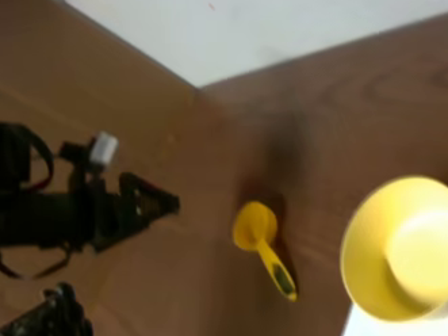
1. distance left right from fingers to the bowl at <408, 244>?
right by 0.105 metres
